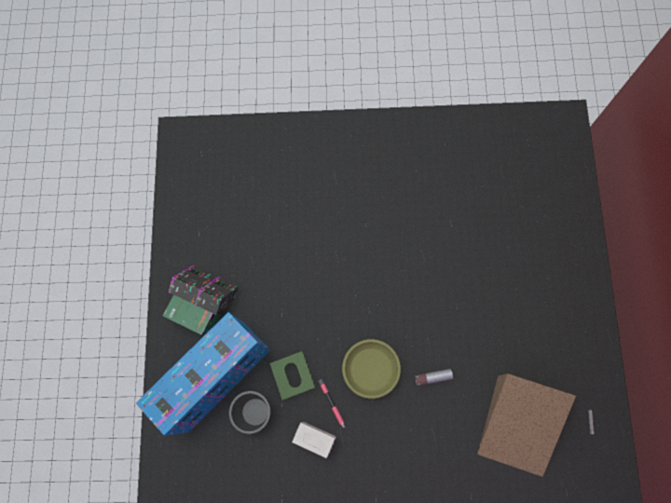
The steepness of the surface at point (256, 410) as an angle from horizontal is 0 degrees.
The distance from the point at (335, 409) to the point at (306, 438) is 8.0 cm.
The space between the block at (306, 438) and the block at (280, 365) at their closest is 4.8 cm.
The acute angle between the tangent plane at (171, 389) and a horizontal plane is 0 degrees.
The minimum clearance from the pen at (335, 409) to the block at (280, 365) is 0.8 cm.
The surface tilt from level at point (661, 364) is 90 degrees.
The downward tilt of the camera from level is 75 degrees.
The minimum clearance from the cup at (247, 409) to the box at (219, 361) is 2.6 cm.
